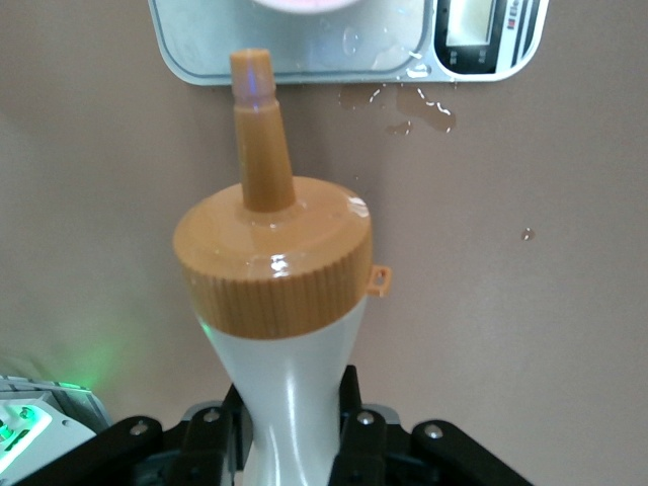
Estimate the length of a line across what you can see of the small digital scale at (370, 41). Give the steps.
Physical span ≈ 19.9 cm
Opposite edges: (159, 42), (539, 42)
Span in pixels = 539 - 159 = 380 px
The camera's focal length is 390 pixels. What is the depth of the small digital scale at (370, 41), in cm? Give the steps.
Depth = focal length · physical span / span in pixels = 390 · 19.9 / 380 = 20.4 cm
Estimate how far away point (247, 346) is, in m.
0.098
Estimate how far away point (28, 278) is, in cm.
39.3
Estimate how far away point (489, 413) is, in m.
0.368
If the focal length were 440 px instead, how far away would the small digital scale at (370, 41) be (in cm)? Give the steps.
Depth = focal length · physical span / span in pixels = 440 · 19.9 / 380 = 23.0 cm
